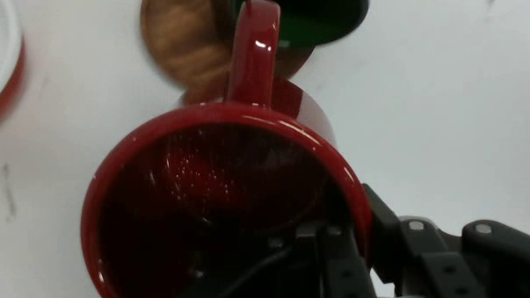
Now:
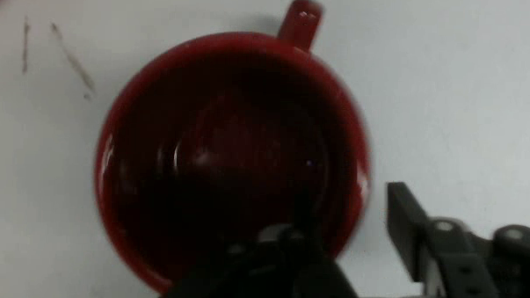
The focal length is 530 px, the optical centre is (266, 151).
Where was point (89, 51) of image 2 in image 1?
[31, 182]
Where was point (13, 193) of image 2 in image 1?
out of view
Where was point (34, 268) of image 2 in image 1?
out of view
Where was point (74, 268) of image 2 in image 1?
out of view
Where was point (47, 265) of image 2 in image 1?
out of view
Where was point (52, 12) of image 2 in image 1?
[17, 150]
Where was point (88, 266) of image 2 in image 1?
out of view
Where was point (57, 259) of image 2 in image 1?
out of view
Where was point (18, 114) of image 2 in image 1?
out of view
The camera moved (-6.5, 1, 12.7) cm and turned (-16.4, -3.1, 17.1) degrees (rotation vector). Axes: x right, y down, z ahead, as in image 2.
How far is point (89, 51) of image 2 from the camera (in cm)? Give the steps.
Same point in image 1: (31, 182)
Lens distortion: small
Corrected for the turn = (31, 182) rotated by (16.4, 3.1, -17.1) degrees = (60, 95)
Shift in y = 95 − 51 = 44 px
Pixels from centre = 95 − 151 = -56 px
Depth = (focal length × move down − pixels from centre × move ahead) ÷ shift = (530 × 1 − (-56) × 12.7) ÷ 44 = (530 − (-711.2)) ÷ 44 = 1241.2 ÷ 44 = 28.2 cm
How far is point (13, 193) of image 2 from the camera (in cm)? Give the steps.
Same point in image 1: out of view, so can't triangulate
Depth by eye ≈ 30.2 cm
